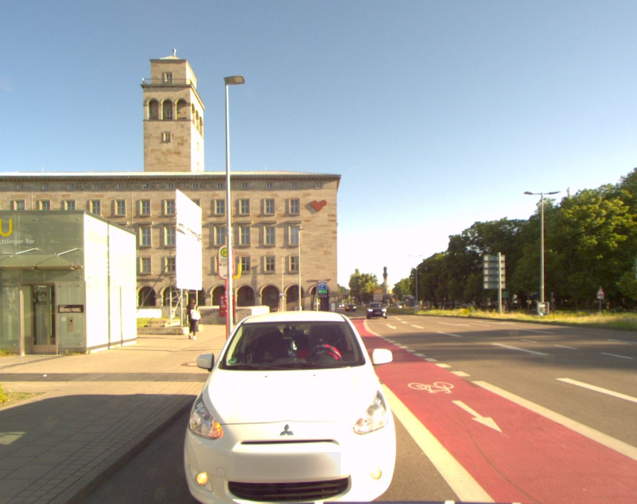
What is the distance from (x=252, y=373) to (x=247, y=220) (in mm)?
53445

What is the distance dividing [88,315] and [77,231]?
2468mm

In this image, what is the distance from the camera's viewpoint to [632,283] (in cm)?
3580

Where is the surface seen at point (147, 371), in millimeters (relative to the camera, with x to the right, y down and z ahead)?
(-4084, 2846, 8914)

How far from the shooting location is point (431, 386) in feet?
23.8

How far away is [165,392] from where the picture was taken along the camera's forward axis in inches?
271

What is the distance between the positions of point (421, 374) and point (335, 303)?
47116 millimetres

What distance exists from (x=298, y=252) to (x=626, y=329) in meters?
43.8

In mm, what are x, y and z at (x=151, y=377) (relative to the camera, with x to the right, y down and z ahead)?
(-3650, 2732, 8162)

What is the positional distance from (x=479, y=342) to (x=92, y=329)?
1341 cm

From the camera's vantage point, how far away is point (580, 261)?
5894cm

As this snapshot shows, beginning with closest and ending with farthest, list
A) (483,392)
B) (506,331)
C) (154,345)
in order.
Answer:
(483,392) → (154,345) → (506,331)

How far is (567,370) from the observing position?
27.6 ft

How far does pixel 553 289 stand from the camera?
2344 inches

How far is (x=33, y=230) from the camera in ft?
37.5

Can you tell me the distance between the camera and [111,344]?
41.1 feet

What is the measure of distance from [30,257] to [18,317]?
1.78 metres

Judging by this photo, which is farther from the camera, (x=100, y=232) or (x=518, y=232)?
(x=518, y=232)

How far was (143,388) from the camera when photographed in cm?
708

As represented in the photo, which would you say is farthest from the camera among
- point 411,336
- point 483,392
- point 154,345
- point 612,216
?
point 612,216

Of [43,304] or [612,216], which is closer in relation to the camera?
[43,304]

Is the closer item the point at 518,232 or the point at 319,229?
the point at 319,229

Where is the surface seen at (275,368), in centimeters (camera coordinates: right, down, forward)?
(-52, 139, 449)
